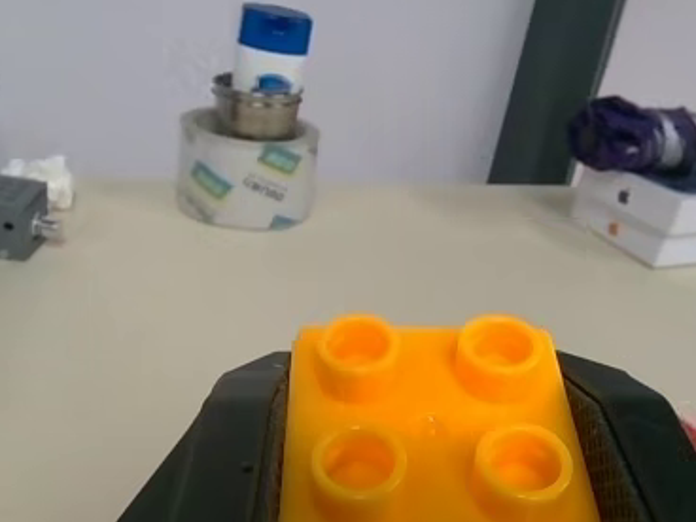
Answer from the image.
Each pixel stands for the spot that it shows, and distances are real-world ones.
Find the distance between point x=365, y=443 and point x=290, y=27. Answer in a sentence. My estimate is 0.434 m.
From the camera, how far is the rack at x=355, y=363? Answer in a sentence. I'd need a view that shows the rack, and this one doesn't.
At which pixel can you see the small yellow-orange studded plastic block, and how far away, in m? x=434, y=481, 0.073 m
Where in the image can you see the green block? I'd need a view that shows the green block, and this one doesn't.
point x=536, y=339 or point x=611, y=282 nearer to camera
Tell me briefly. Should be point x=536, y=339.
